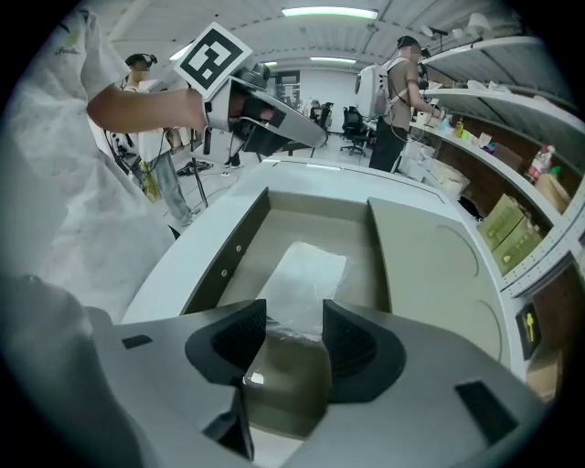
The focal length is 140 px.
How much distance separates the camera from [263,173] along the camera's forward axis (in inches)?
13.15

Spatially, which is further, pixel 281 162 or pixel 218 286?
pixel 281 162

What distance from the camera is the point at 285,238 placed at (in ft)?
0.587

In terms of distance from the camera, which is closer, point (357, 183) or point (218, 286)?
point (218, 286)

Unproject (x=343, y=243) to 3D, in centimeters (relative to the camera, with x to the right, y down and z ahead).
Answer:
(6.4, 1.3, 17.0)

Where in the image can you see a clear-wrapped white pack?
(306, 273)

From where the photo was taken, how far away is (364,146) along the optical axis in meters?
3.237

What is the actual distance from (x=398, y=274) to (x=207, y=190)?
220.1cm

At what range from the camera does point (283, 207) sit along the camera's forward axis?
21.4 cm

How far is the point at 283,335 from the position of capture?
0.101 metres

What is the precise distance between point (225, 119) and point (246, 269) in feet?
0.540

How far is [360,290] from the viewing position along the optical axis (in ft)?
0.415

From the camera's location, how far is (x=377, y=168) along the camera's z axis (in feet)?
3.700

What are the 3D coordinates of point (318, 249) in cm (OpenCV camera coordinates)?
(2.9, 1.9, 15.9)

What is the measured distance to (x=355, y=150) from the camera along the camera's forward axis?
3.134m

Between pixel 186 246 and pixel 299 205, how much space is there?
0.596 ft

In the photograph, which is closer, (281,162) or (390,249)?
(390,249)

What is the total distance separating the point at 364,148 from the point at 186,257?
14.852 ft
